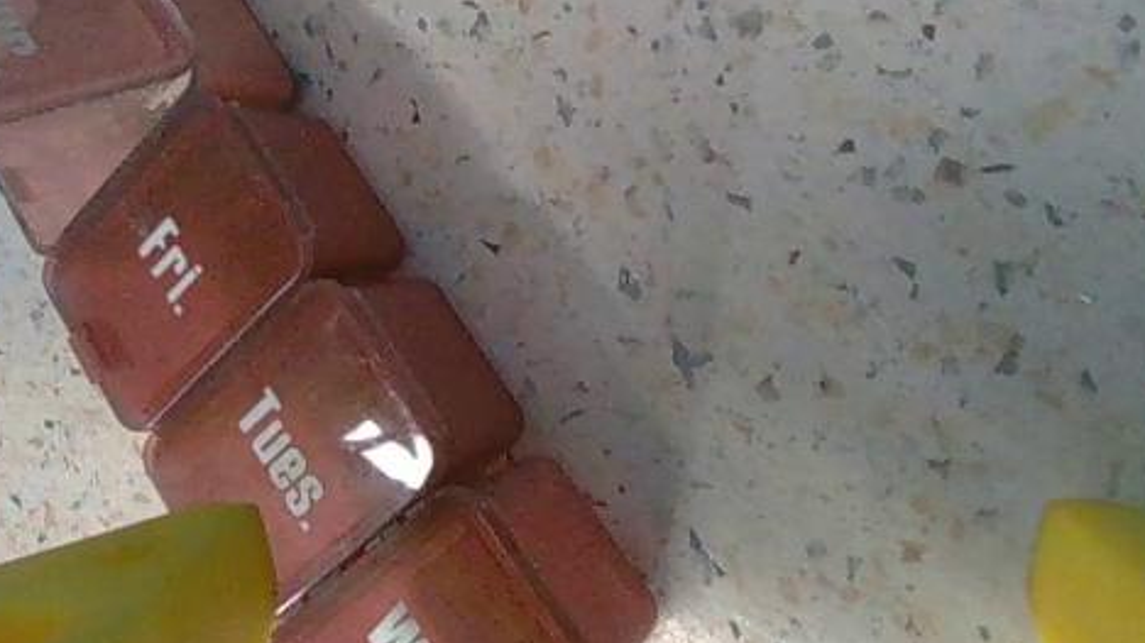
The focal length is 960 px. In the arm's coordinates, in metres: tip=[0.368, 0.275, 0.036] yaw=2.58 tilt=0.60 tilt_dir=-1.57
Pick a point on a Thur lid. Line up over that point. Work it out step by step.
Thur lid: at (20, 15)
Going straight down, the gripper lands at: (718, 487)
Error right in the picture ≈ -0.071 m
Error up in the picture ≈ 0.057 m
Picture right, in the arm's axes = (cos(yaw), sin(yaw)) = (cos(2.58), sin(2.58)) = (-0.846, 0.533)
Picture up, in the arm's axes = (-sin(yaw), cos(yaw)) = (-0.533, -0.846)
Move = error right · picture right + error up · picture up = -0.071 · (-0.846, 0.533) + 0.057 · (-0.533, -0.846) = (0.030, -0.086) m
Target = tip + move = (0.368, 0.275) + (0.030, -0.086) = (0.398, 0.189) m
Distance to move = √(0.030² + (-0.086)²) = 0.091 m
Lined up before moving (within 0.02 m)? 0.091 ≥ 0.02, so no
